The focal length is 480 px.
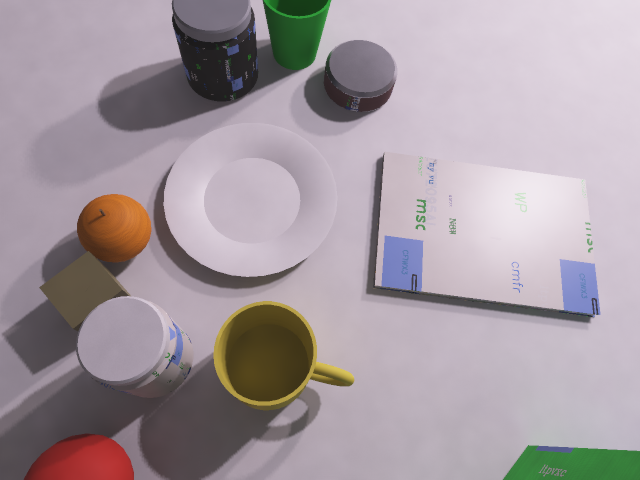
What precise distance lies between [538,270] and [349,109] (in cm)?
27.7

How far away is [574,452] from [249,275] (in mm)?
313

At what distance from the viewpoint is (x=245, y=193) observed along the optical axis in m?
0.52

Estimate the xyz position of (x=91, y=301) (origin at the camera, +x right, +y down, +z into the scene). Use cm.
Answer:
(-19.9, 5.3, 41.4)

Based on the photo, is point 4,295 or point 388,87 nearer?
point 4,295

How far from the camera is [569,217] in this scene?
527 mm

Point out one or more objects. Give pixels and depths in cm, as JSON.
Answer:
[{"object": "book", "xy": [485, 235], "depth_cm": 51.1}, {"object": "mug", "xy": [270, 356], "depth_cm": 45.3}]

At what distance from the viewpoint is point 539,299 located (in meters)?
0.49

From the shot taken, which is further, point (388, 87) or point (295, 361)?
point (388, 87)

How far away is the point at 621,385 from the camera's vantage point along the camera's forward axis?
472mm

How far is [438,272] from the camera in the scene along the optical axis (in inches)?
19.34

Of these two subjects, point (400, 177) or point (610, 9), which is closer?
point (400, 177)

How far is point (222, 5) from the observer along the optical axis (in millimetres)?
478

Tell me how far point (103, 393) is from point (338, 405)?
0.21 metres

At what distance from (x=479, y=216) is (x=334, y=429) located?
0.882ft

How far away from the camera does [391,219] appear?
51.0 cm

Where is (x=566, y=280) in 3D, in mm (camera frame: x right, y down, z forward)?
(258, 42, 499)

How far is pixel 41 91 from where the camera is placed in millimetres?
549
